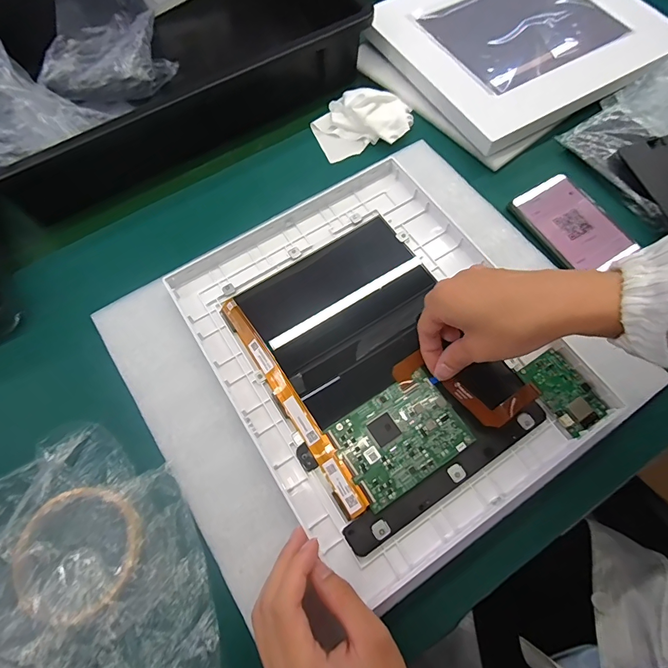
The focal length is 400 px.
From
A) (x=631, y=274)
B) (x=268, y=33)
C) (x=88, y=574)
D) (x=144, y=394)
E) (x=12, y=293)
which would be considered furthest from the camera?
(x=268, y=33)

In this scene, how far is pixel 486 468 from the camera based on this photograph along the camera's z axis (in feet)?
1.007

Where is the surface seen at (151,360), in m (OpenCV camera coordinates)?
(-0.156, 0.023, 0.345)

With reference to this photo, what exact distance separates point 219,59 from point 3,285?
1.482ft

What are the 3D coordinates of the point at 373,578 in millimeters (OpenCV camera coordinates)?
(27, 171, 282)

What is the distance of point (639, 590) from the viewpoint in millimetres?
413

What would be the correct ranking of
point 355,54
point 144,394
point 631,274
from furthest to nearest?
1. point 355,54
2. point 144,394
3. point 631,274

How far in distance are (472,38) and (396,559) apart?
1.756 ft

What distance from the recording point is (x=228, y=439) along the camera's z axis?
31.8 centimetres

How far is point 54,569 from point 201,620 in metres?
0.110

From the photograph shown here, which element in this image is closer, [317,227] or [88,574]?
[88,574]

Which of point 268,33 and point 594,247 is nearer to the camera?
point 594,247

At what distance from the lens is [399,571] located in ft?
0.925

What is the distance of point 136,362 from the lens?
0.344m

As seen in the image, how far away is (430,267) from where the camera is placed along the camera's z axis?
37.3cm

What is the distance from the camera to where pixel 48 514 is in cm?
29.0

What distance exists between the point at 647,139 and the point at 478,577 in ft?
1.480

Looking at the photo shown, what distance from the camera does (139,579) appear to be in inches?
11.04

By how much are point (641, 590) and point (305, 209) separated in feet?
1.691

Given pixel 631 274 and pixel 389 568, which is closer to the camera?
pixel 631 274

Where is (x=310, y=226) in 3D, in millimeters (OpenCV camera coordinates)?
(-23, -105, 392)

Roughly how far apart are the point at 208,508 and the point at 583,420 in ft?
0.968

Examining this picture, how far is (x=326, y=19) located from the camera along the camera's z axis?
49.2cm
